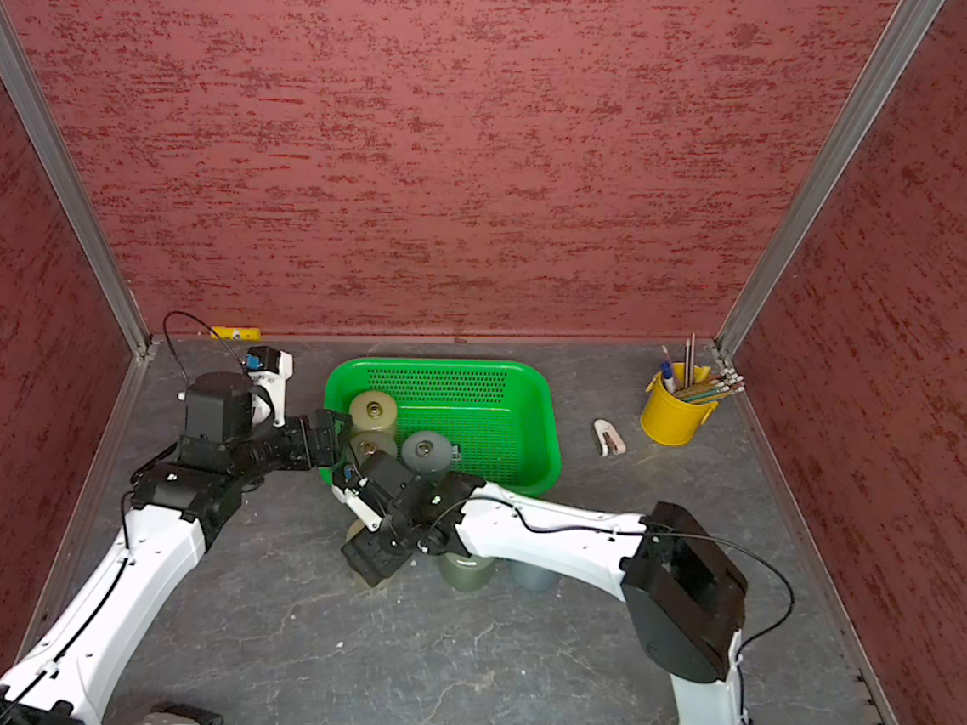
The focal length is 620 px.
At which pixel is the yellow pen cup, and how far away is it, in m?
(675, 416), 1.031 m
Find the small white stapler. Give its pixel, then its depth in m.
(603, 429), 1.072 m
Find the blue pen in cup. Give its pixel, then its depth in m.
(667, 371), 1.032 m
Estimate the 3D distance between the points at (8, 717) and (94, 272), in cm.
86.7
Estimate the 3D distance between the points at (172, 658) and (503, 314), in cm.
82.9
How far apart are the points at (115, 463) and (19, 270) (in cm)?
35.0
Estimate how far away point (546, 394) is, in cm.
103.6
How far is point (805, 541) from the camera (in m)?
1.02
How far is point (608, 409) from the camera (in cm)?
114.1
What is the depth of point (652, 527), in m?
0.52
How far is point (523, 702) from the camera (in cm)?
81.6
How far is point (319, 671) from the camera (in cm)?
83.9
